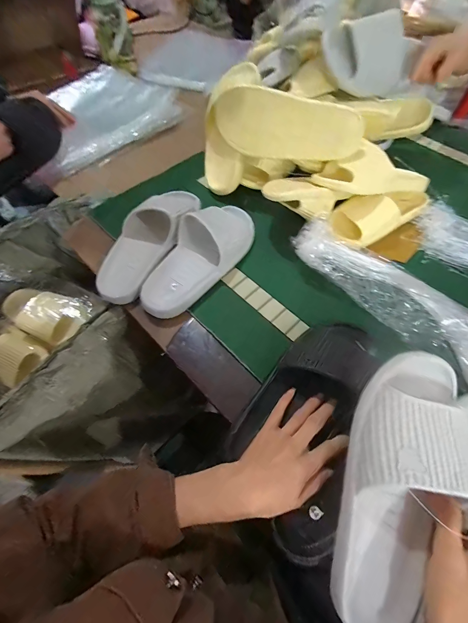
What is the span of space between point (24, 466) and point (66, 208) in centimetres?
52.8

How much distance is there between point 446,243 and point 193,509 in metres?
0.611

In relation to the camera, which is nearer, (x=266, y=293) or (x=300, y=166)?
(x=266, y=293)

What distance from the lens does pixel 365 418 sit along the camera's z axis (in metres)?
0.281

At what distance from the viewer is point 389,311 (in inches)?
17.92

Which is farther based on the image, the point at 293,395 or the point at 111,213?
the point at 111,213

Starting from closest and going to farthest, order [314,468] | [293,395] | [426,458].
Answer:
[426,458] < [314,468] < [293,395]

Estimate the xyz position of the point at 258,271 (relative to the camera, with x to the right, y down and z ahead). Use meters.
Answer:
(0.045, -0.074, 0.516)

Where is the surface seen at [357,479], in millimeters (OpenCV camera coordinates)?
(118, 161, 267)

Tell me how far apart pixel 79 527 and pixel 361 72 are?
0.814 m

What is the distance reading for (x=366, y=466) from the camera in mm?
264

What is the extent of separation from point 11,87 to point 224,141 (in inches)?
21.25

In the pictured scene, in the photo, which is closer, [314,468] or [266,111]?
[314,468]

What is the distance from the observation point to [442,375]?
0.295 metres

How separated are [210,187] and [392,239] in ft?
1.333

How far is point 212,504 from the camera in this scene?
29.9 centimetres

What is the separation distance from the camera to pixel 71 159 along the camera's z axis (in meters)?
0.684

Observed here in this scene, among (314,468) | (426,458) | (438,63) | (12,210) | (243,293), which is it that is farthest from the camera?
(12,210)

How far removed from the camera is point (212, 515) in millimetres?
295

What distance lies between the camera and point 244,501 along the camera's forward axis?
11.87 inches

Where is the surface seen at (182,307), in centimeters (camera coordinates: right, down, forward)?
(-8.7, -0.6, 47.2)

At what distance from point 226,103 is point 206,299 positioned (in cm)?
36.9

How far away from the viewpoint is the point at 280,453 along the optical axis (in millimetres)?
324
